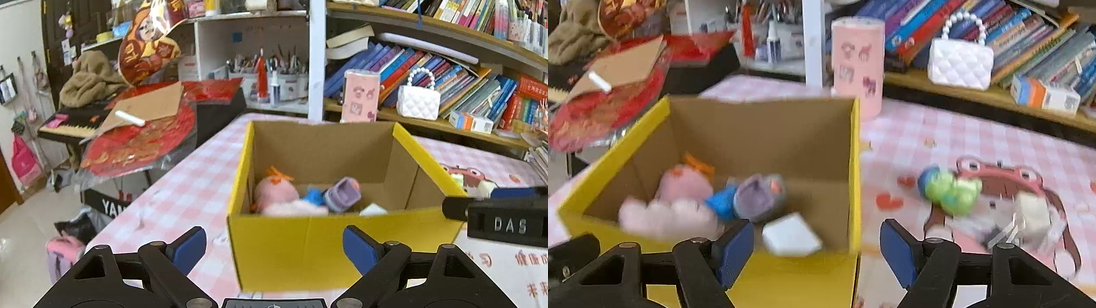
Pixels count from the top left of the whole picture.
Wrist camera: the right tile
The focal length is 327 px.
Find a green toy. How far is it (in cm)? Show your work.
Location: (950, 190)
Edge pixels: (941, 209), (953, 172)
Size in the image = √((953 - 941)² + (209 - 172)²) = 39 px
Actual size ≈ 4.3 cm
Distance from the camera = focal length × actual size / size in the image = 327 × 4.3 / 39 = 36.1 cm
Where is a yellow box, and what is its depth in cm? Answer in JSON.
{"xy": [756, 276], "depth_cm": 19.0}
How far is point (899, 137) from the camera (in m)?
0.496
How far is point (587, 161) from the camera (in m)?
1.093
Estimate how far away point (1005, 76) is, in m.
0.561
